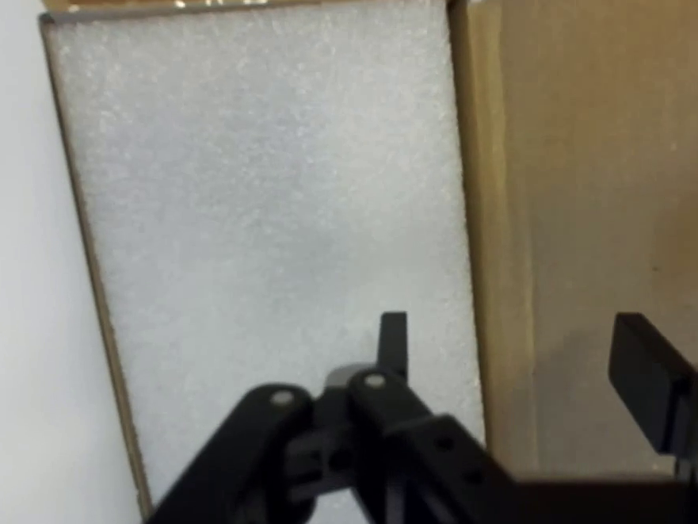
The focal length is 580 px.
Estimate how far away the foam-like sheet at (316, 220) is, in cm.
18.9
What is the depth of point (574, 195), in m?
0.21
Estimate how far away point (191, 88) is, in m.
0.18
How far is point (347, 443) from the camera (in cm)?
11.7
